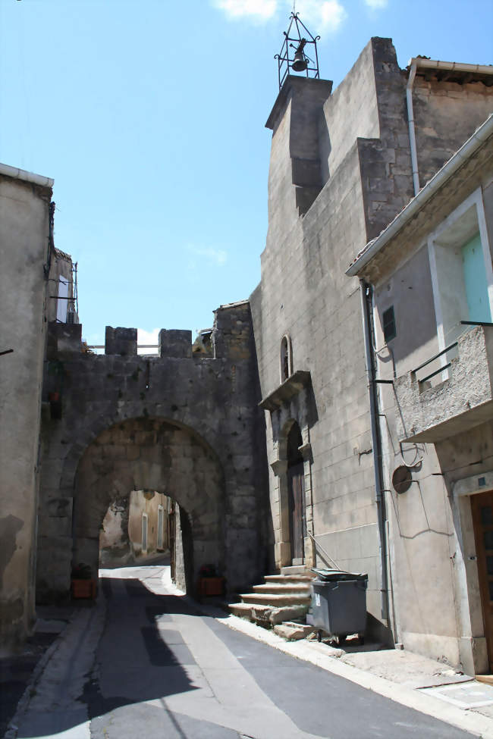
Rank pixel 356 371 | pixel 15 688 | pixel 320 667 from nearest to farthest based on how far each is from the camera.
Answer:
pixel 15 688, pixel 320 667, pixel 356 371

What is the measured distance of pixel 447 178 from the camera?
695cm

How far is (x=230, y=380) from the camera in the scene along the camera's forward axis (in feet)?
48.3

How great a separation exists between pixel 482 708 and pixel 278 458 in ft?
25.4

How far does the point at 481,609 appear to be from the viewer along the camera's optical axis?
6.60m

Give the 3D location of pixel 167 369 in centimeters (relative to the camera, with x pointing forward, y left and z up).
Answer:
(1438, 166, 0)

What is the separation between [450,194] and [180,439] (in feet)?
28.8

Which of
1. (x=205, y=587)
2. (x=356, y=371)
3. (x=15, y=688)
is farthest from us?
(x=205, y=587)

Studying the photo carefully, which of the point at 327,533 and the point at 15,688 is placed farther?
the point at 327,533

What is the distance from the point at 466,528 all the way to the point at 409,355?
2.14 meters

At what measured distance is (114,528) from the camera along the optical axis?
30.0 m

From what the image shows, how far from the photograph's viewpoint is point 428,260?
25.2 feet

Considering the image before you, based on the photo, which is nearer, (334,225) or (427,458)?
(427,458)

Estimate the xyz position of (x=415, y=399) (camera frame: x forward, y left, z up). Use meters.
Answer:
(7.10, -1.75, -0.31)

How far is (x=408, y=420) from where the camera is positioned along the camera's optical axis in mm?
7199

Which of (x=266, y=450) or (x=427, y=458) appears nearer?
(x=427, y=458)

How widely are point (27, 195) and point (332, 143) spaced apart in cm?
574

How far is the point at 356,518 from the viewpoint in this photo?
30.9 feet

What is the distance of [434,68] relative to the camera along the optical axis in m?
11.0

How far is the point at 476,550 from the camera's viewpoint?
6.75 meters

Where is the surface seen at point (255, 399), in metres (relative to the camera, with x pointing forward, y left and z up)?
(14.68, -0.19, -0.63)

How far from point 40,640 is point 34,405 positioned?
115 inches

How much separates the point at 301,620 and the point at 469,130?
8.01 m
